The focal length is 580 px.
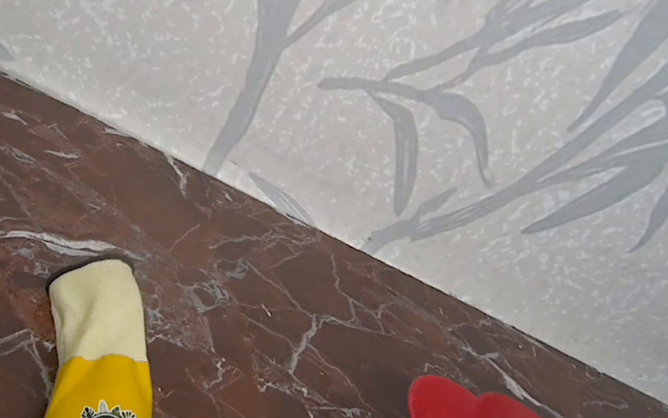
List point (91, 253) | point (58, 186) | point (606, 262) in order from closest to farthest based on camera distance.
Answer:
point (91, 253), point (58, 186), point (606, 262)

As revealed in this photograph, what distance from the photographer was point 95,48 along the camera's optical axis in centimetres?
56.1

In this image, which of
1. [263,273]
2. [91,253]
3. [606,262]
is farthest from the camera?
[606,262]

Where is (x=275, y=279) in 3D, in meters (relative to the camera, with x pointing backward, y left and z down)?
(-0.541, 0.057, 0.060)

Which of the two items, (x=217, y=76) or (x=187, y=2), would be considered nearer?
(x=187, y=2)

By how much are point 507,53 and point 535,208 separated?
0.174m

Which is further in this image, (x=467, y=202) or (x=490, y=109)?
(x=467, y=202)

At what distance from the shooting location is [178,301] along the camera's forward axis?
44.3 cm

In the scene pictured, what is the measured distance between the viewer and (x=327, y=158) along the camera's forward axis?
0.657 m

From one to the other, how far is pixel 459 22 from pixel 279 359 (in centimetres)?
34.5

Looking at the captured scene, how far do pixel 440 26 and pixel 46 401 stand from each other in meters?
0.472

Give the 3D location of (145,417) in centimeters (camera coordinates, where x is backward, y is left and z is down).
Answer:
(-31.2, 10.4, 10.8)

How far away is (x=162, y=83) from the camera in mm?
590

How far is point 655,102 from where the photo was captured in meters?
0.669

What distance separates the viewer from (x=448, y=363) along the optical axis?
0.613m

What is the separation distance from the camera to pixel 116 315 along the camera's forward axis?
34.0 cm

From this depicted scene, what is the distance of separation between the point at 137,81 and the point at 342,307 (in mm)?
298

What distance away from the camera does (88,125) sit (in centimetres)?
53.9

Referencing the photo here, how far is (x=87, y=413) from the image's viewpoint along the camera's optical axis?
289 mm

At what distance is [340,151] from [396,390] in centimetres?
23.9

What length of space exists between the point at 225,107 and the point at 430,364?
0.307m

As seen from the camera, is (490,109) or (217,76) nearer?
(217,76)

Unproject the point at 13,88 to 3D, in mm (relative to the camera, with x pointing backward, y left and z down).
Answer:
(-508, 310, -110)
